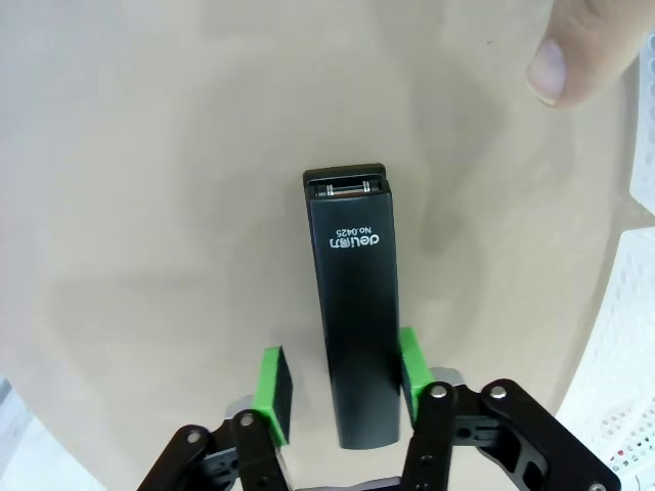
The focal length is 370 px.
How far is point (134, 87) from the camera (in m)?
0.125
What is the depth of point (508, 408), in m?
0.091
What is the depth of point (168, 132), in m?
0.135
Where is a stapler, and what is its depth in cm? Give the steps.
Location: (352, 317)
Opposite edges: (321, 312), (398, 301)
Apparent size = √((398 - 321)² + (312 - 301)²) = 78 px
True size ≈ 2.7 cm
Depth = focal length × true size / apparent size = 370 × 2.7 / 78 = 12.8 cm
